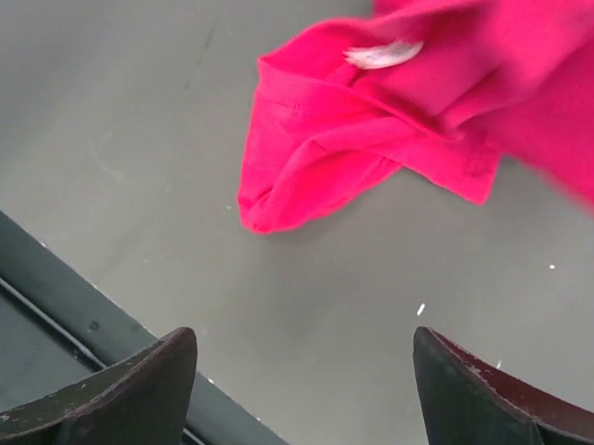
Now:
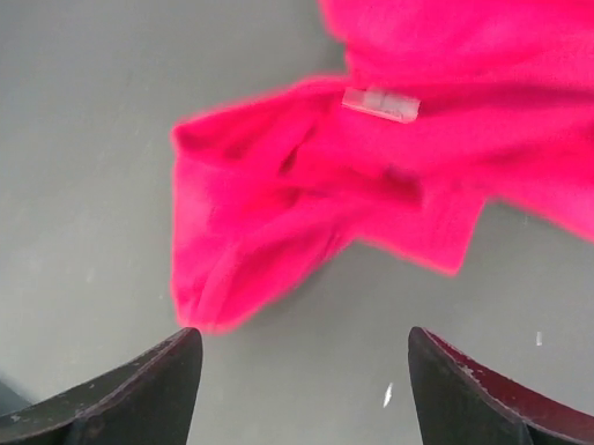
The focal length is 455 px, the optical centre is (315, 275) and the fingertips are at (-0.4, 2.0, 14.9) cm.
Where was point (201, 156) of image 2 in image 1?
[280, 75]
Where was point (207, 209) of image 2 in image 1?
[280, 120]
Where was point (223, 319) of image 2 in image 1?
[283, 222]
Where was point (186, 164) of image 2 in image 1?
[267, 81]
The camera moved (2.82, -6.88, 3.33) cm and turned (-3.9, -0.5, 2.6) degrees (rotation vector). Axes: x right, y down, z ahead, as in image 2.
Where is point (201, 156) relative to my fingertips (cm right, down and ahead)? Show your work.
Same point in image 1: (280, 75)
Lens distortion: small
With the camera's turn undone = (280, 75) rotated by (3.9, 0.5, -2.6) degrees = (273, 39)
Shift in y = 39 - 156 = -117 px
Pixels from centre = 39 - 275 = -236 px
Depth = (focal length × move down - pixels from centre × move ahead) / shift = (455 × (-6.88) - (-236) × 3.33) / (-117) = (-3130.4 - (-785.88)) / (-117) = -2344.52 / (-117) = 20.0 cm
Right of the camera = (x - centre x) × depth / focal length = (201 - 315) × 20.0 / 455 = -5.0 cm
Down from the camera = (y - centre y) × depth / focal length = (156 - 275) × 20.0 / 455 = -5.2 cm
From the fingertips = (right, down, depth) - fingertips = (-5.0, -5.2, 20.0) - (-0.4, 2.0, 14.9) = (-4.6, -7.2, 5.1) cm
Between the fingers? no
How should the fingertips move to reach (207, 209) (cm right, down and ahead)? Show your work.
Same point in image 1: (280, 120)
Lens distortion: small
With the camera's turn undone = (280, 120) rotated by (3.9, 0.5, -2.6) degrees = (275, 86)
Shift in y = 86 - 209 = -123 px
Pixels from centre = 86 - 275 = -189 px
Depth = (focal length × move down - pixels from centre × move ahead) / shift = (455 × (-6.88) - (-189) × 3.33) / (-123) = (-3130.4 - (-629.37)) / (-123) = -2501.03 / (-123) = 20.3 cm
Right of the camera = (x - centre x) × depth / focal length = (207 - 315) × 20.3 / 455 = -4.8 cm
Down from the camera = (y - centre y) × depth / focal length = (209 - 275) × 20.3 / 455 = -2.9 cm
From the fingertips = (right, down, depth) - fingertips = (-4.8, -2.9, 20.3) - (-0.4, 2.0, 14.9) = (-4.4, -4.9, 5.4) cm
Between the fingers? no
